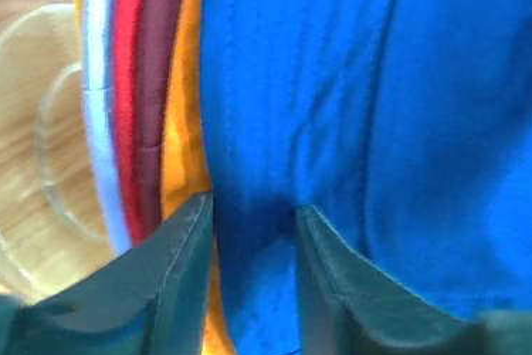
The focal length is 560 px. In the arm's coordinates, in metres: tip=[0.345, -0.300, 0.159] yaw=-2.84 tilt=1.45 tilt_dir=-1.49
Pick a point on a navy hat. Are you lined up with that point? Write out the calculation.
Navy hat: at (430, 50)
Spot straight below the gripper: (251, 208)
Gap right in the picture: about 0.001 m
Gap up in the picture: about 0.035 m
Picture right, in the arm's axes = (cos(yaw), sin(yaw)) = (cos(-2.84), sin(-2.84)) = (-0.955, -0.297)
Picture up, in the arm's axes = (-sin(yaw), cos(yaw)) = (0.297, -0.955)
Move = gap right * picture right + gap up * picture up = 0.001 * (-0.955, -0.297) + 0.035 * (0.297, -0.955) = (0.009, -0.034) m
Goal = tip + move = (0.345, -0.300) + (0.009, -0.034) = (0.354, -0.334) m
Distance to move = sqrt(0.009^2 + (-0.034)^2) = 0.035 m
Lined up (within 0.02 m)? 0.035 >= 0.02, so no
